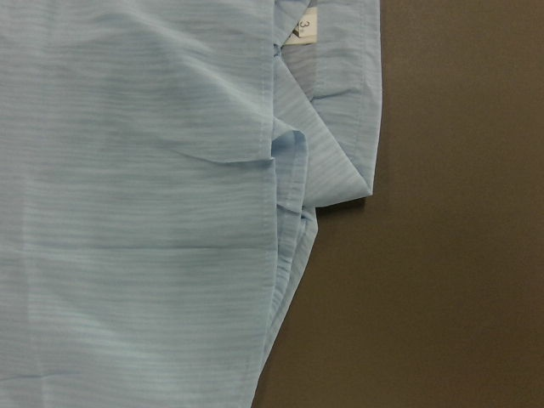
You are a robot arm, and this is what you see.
Q: The folded collar at 331,152 — depth? Reply in plain English.
A: From the lens, the folded collar at 331,152 is about 242 millimetres away.
Q: What's the z-distance of the spot at 507,276 from the camera? Reply in plain English.
A: The spot at 507,276 has a depth from the camera of 236 millimetres.
Q: So is the spot at 251,392 further from the camera than 490 millimetres, would you say? (yes/no)
A: No
Q: Along the viewing direction, how far away is the spot at 362,300? Reply in plain English.
A: The spot at 362,300 sits 237 millimetres from the camera.
Q: What's the straight distance from the spot at 507,276 over to the folded collar at 331,152? Reply in plain English.
A: The 3D distance between the spot at 507,276 and the folded collar at 331,152 comes to 129 millimetres.
